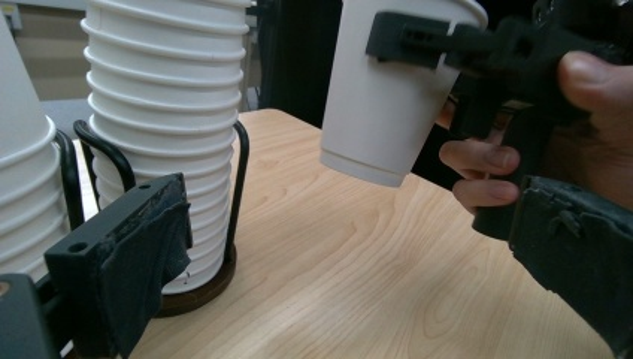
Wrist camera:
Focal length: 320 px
Input: which is deeper the cup @ (381, 96) or the surface at (314, 20)
1: the surface at (314, 20) 2: the cup @ (381, 96)
Output: 1
Input: Quick one: the surface at (551, 325) nearer the lens than the surface at (411, 115)?
1: No 2: Yes
Output: 1
Input: Tell me how far into the scene the surface at (563, 133) sits, measured from the camera.
1: 18.5 cm 2: 39.7 cm 3: 85.3 cm
Output: 1
Input: Is the surface at (260, 220) located more distant from the camera compared to the surface at (52, 111)?
1: Yes 2: No
Output: 2
Input: Estimate the camera's range to the surface at (223, 334).
1: 23.1 cm 2: 12.1 cm
Output: 1
Input: Distance of the surface at (260, 220) relative to the cup @ (381, 96)?
1: 10.5 cm 2: 21.5 cm 3: 44.2 cm 4: 90.8 cm
Output: 2
